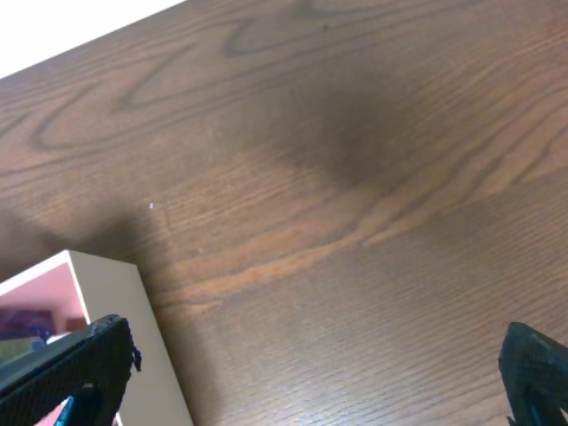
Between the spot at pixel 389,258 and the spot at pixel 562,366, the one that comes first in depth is the spot at pixel 562,366.
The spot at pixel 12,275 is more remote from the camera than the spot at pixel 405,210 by 6.3 cm.
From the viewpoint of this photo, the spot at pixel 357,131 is 37.4 cm away.
